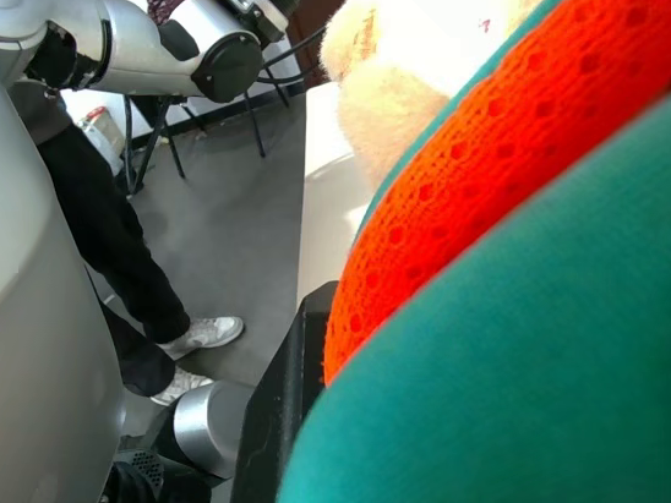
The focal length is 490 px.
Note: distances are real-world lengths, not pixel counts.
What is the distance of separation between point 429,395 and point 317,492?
0.018 meters

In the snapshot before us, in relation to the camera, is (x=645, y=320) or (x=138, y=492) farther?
(x=138, y=492)

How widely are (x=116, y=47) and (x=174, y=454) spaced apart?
0.293 metres

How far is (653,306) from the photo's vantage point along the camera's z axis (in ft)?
0.168

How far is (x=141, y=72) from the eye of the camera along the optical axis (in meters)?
0.331

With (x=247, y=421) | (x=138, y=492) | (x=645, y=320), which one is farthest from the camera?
(x=138, y=492)

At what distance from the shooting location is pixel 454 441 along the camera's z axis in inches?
2.07

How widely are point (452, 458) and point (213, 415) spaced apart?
0.353 metres

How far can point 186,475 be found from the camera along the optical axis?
1.172ft

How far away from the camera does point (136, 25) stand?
1.054ft

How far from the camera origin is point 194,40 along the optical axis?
354 mm

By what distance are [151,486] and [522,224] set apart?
0.344 m

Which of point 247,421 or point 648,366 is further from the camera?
point 247,421

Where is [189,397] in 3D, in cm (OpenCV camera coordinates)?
(-11.8, 11.8, 38.6)

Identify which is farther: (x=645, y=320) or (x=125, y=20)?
(x=125, y=20)

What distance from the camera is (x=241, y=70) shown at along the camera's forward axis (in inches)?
14.87

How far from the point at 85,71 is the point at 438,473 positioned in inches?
12.93

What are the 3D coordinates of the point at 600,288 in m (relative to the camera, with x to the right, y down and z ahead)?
(0.028, 0.004, 0.052)

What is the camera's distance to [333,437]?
0.057 meters

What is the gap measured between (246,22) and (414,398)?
14.94 inches

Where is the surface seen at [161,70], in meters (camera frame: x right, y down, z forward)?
(-0.125, -0.130, 0.341)

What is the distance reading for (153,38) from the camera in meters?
0.333

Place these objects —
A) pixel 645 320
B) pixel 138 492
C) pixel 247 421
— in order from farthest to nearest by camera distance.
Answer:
pixel 138 492
pixel 247 421
pixel 645 320
